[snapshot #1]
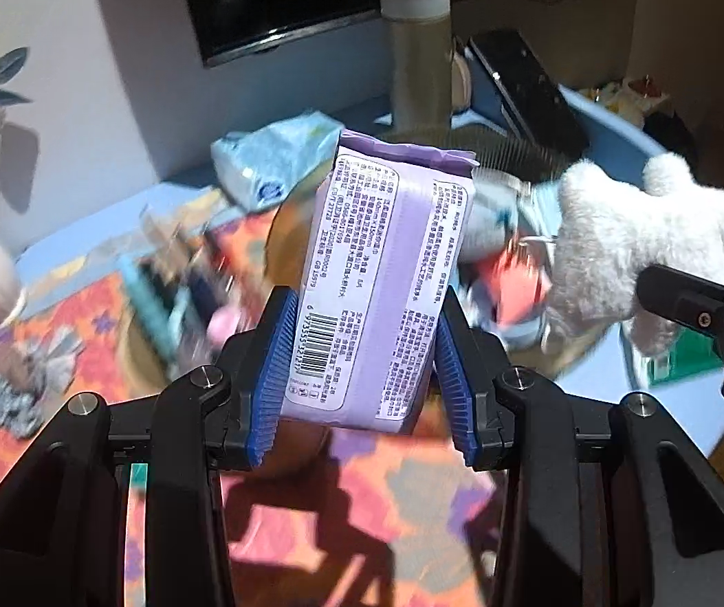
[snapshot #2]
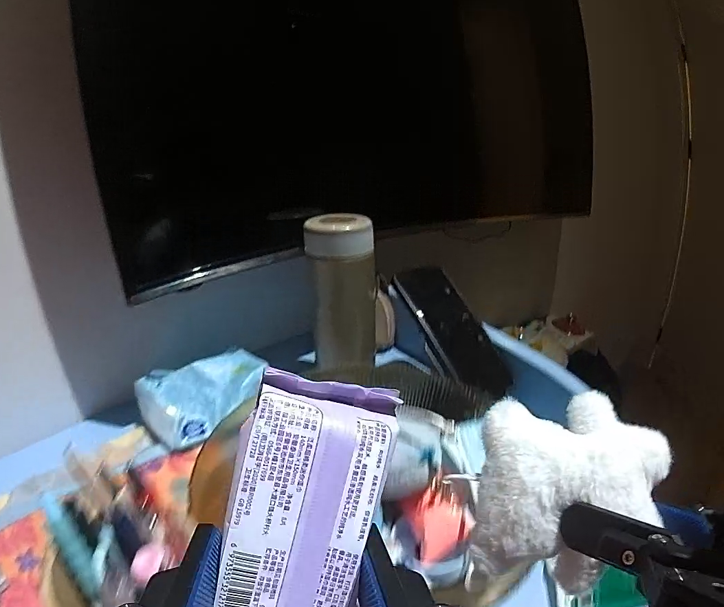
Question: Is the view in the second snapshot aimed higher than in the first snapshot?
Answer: yes

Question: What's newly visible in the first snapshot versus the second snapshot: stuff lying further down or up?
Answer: down

